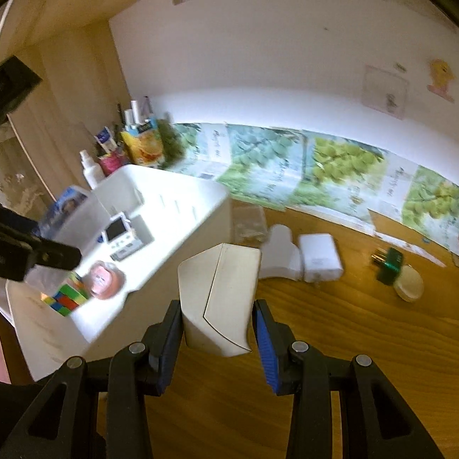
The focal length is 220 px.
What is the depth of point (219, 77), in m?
0.304
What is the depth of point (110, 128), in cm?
40.6
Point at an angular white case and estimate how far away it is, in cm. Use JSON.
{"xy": [219, 300], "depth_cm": 10.6}
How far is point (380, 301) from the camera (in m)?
0.211
